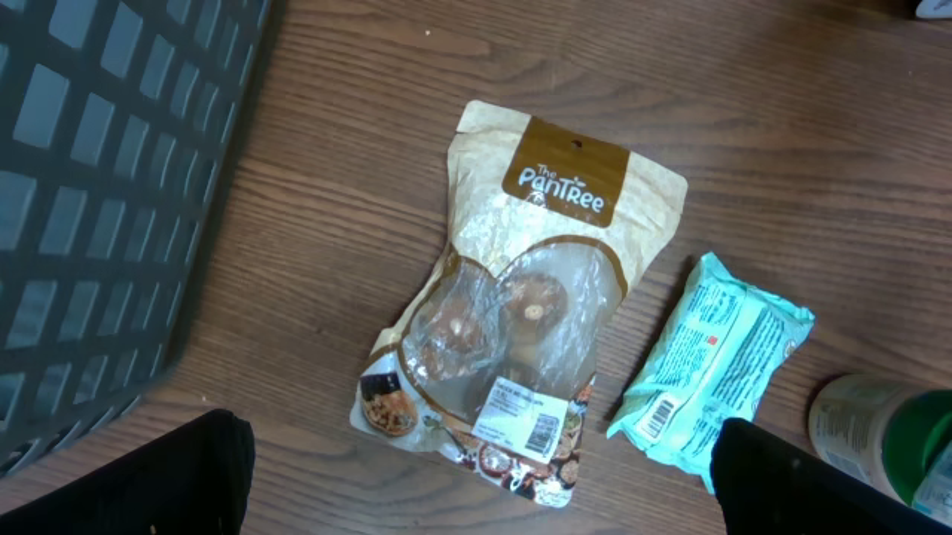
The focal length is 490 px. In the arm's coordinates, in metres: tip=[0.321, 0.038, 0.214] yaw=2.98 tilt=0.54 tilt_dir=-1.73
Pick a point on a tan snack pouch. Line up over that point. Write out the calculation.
Tan snack pouch: pixel (473, 387)
Spot straight below the gripper: (476, 352)
Error right in the picture ≈ -0.002 m
Error up in the picture ≈ -0.020 m
Picture right, in the arm's axes = (cos(yaw), sin(yaw)) = (cos(2.98), sin(2.98)) = (-0.987, 0.161)
Picture up, in the arm's axes = (-sin(yaw), cos(yaw)) = (-0.161, -0.987)
Move = error right × picture right + error up × picture up = -0.002 × (-0.987, 0.161) + (-0.020) × (-0.161, -0.987) = (0.005, 0.019) m
Target = tip + move = (0.321, 0.038) + (0.005, 0.019) = (0.326, 0.057) m
Distance to move = √(0.005² + 0.019²) = 0.01965 m
Lined up before moving (within 0.02 m)? 0.01965 < 0.02, so yes
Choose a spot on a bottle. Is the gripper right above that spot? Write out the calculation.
Bottle: pixel (881, 418)
Spot straight below the gripper: (476, 352)
Error right in the picture ≈ 0.218 m
Error up in the picture ≈ -0.030 m
Picture right, in the arm's axes = (cos(yaw), sin(yaw)) = (cos(2.98), sin(2.98)) = (-0.987, 0.161)
Picture up, in the arm's axes = (-sin(yaw), cos(yaw)) = (-0.161, -0.987)
Move = error right × picture right + error up × picture up = 0.218 × (-0.987, 0.161) + (-0.030) × (-0.161, -0.987) = (-0.210, 0.065) m
Target = tip + move = (0.321, 0.038) + (-0.210, 0.065) = (0.111, 0.103) m
Distance to move = √((-0.210)² + 0.065²) = 0.220 m
Lined up (within 0.02 m)? 0.220 ≥ 0.02, so no
